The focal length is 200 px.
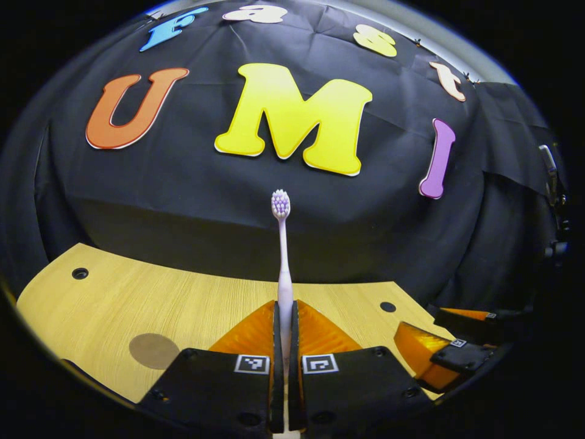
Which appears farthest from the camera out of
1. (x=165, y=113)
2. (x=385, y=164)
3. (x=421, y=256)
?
(x=421, y=256)

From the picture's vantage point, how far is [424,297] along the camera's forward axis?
0.73 m

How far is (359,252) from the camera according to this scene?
532 millimetres

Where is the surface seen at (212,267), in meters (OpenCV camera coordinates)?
(-0.209, 0.144, 0.468)

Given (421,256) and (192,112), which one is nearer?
(192,112)

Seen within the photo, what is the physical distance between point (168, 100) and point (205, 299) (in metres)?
0.55

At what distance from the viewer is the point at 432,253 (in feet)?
2.03

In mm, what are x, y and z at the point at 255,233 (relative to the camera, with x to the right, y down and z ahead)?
(-89, 39, 457)

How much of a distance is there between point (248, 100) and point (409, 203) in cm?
53.2

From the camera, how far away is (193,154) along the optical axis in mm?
374

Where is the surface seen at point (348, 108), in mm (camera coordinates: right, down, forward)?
(139, -307, 391)

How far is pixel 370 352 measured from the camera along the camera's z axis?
0.210 ft

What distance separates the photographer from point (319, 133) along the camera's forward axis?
15.86 inches

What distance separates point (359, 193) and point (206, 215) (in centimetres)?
37.6

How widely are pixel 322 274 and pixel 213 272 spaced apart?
30.5cm

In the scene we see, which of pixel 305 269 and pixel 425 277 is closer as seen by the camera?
pixel 305 269

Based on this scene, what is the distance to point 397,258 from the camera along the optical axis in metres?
0.58

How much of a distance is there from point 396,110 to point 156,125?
2.049 ft

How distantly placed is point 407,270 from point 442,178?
0.39 metres

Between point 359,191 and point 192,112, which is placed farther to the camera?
point 359,191

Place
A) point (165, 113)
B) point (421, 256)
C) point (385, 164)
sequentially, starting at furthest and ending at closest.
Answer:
point (421, 256), point (385, 164), point (165, 113)

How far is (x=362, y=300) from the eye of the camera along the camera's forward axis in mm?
488

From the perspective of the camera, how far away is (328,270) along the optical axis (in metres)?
0.53
